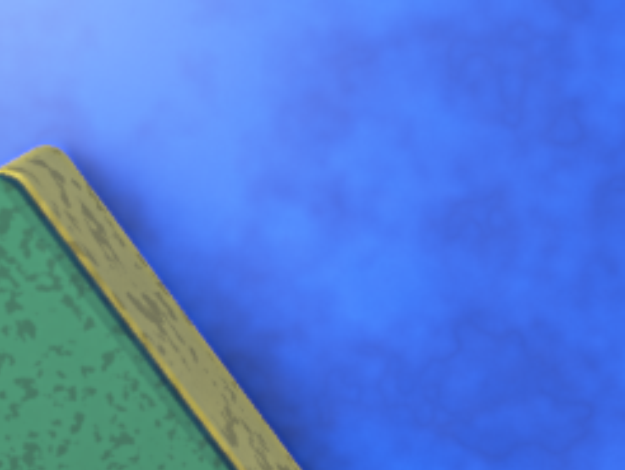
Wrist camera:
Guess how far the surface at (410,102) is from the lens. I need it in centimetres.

I'd say 15.8 cm.

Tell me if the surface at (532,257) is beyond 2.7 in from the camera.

yep

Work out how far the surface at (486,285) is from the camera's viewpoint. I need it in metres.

It's roughly 0.163 m from the lens.

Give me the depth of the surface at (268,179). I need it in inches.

It's 6.3 in away.

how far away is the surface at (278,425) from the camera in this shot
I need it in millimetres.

Roughly 165 mm.

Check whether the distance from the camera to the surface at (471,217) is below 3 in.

nope

